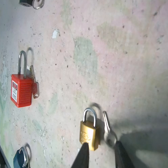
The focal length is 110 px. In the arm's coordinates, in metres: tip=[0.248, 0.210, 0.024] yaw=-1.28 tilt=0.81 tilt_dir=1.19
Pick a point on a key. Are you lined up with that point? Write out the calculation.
Key: at (108, 131)
Going straight down, the gripper lands at: (107, 142)
Offset right in the image ≈ 0.001 m
Offset up in the image ≈ 0.010 m
Image right, in the arm's axes = (cos(yaw), sin(yaw)) = (cos(-1.28), sin(-1.28)) = (0.287, -0.958)
Image up, in the arm's axes = (-sin(yaw), cos(yaw)) = (0.958, 0.287)
Move = offset right × image right + offset up × image up = 0.001 × (0.287, -0.958) + 0.010 × (0.958, 0.287) = (0.010, 0.002) m
Target = tip + move = (0.248, 0.210) + (0.010, 0.002) = (0.258, 0.212) m
Length of the move = √(0.010² + 0.002²) = 0.010 m
Lined up (within 0.02 m)? 0.010 < 0.02, so yes
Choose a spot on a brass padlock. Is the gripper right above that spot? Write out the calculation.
Brass padlock: at (89, 133)
Going straight down, the gripper lands at: (107, 142)
Offset right in the image ≈ -0.015 m
Offset up in the image ≈ 0.007 m
Image right, in the arm's axes = (cos(yaw), sin(yaw)) = (cos(-1.28), sin(-1.28)) = (0.287, -0.958)
Image up, in the arm's axes = (-sin(yaw), cos(yaw)) = (0.958, 0.287)
Move = offset right × image right + offset up × image up = -0.015 × (0.287, -0.958) + 0.007 × (0.958, 0.287) = (0.002, 0.016) m
Target = tip + move = (0.248, 0.210) + (0.002, 0.016) = (0.250, 0.226) m
Length of the move = √(0.002² + 0.016²) = 0.016 m
Lined up (within 0.02 m)? 0.016 < 0.02, so yes
